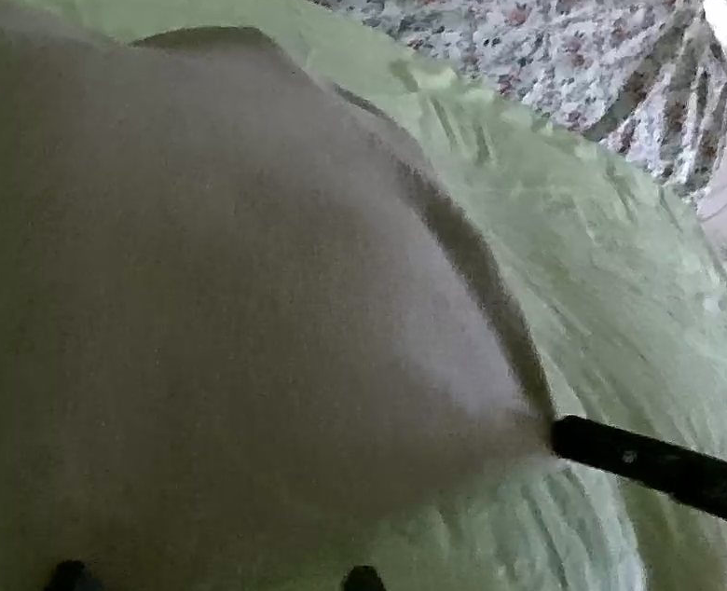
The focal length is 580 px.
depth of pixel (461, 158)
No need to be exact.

54cm

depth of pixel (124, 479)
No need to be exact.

12cm

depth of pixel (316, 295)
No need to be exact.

18cm

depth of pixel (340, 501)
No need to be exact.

16cm

